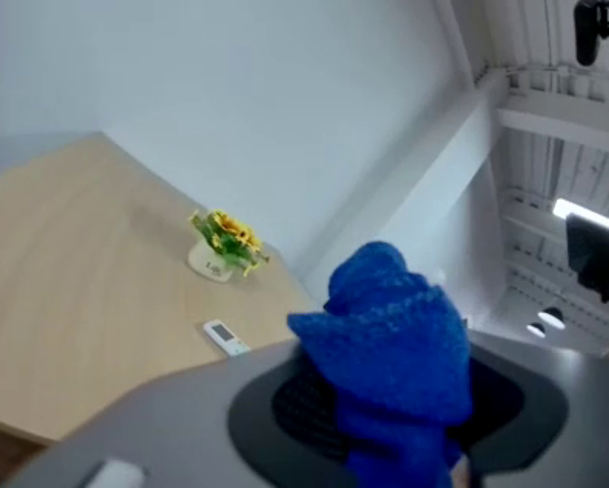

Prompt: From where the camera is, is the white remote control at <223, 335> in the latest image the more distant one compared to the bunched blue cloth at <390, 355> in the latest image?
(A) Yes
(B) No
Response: (A) Yes

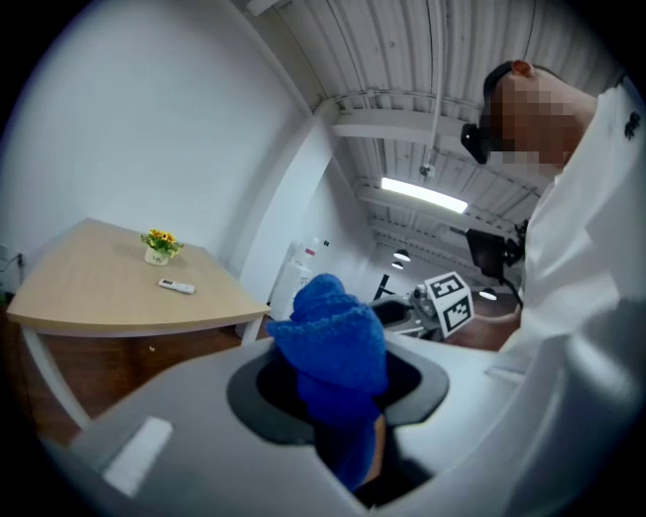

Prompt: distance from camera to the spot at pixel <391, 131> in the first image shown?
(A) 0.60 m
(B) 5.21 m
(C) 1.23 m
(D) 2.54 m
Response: (C) 1.23 m

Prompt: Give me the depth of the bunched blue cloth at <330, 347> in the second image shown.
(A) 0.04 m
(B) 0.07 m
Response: (B) 0.07 m

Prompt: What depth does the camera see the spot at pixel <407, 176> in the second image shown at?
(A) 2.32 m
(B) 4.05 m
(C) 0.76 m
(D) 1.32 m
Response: (A) 2.32 m

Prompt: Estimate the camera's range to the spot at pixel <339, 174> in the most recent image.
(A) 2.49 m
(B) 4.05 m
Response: (A) 2.49 m

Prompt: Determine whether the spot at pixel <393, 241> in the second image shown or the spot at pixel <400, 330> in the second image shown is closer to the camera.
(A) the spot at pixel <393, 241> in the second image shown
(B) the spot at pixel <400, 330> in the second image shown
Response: (B) the spot at pixel <400, 330> in the second image shown

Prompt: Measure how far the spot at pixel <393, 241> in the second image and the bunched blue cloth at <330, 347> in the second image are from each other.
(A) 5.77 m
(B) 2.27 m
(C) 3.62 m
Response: (A) 5.77 m

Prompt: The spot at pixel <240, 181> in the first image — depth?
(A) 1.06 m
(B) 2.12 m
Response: (A) 1.06 m

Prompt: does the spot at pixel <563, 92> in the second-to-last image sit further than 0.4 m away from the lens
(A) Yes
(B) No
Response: (A) Yes

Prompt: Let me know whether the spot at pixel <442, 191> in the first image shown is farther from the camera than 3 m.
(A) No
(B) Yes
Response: (A) No

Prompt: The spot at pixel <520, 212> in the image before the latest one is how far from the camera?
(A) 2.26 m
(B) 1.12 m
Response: (A) 2.26 m

